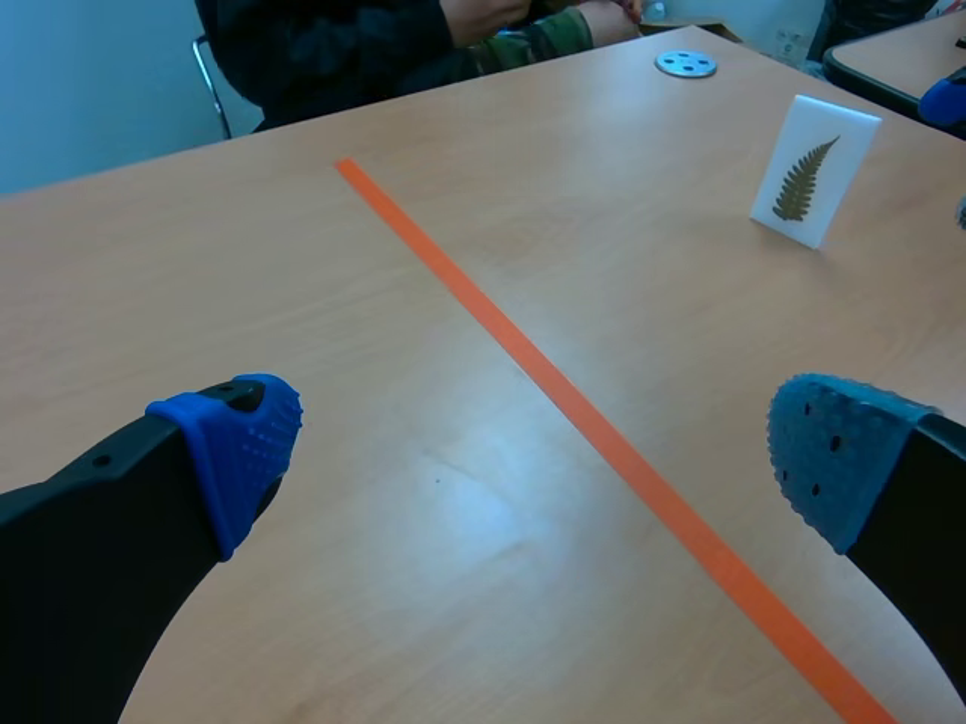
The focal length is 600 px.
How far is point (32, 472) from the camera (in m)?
0.329
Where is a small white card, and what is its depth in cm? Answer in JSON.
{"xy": [814, 169], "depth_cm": 43.6}
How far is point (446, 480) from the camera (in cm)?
33.1
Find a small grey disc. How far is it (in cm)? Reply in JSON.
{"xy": [687, 64], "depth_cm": 68.9}
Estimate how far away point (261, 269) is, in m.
0.442
